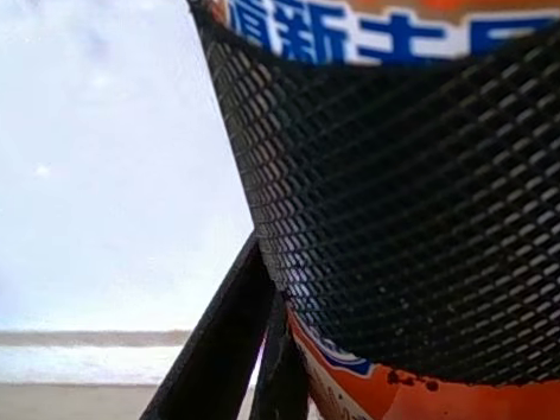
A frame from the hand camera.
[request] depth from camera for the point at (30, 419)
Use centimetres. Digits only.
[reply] 55.8
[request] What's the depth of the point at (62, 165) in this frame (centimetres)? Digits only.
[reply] 43.6
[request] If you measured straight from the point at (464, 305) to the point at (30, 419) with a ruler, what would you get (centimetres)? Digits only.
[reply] 54.0
